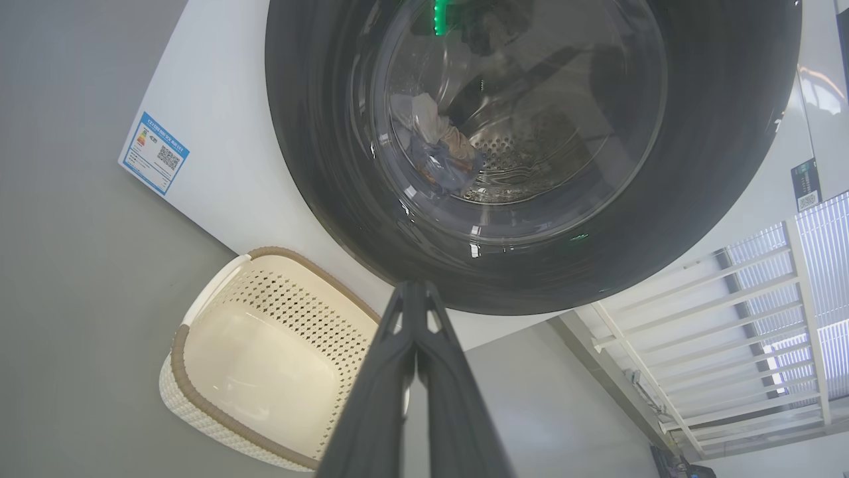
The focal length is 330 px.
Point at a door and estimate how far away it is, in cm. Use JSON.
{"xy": [716, 166], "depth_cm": 29.3}
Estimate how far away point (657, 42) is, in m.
0.27
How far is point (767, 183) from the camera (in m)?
0.33
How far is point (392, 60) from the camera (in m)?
0.34
